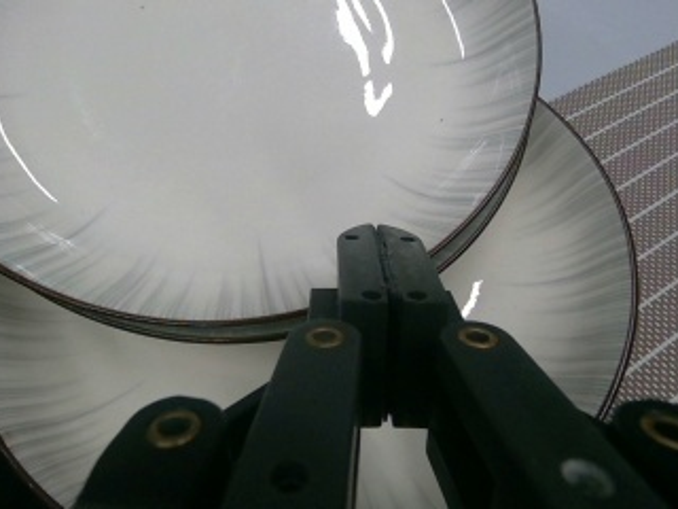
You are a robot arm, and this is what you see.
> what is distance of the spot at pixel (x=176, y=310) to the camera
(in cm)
About 13.6 cm
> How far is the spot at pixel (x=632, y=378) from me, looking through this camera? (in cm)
About 13.7 cm
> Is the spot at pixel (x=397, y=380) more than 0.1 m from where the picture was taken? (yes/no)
No
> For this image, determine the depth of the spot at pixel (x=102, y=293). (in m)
About 0.132 m
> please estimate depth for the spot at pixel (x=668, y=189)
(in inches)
About 6.9 in
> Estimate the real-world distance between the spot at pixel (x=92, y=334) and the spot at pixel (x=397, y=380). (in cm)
About 9.3 cm
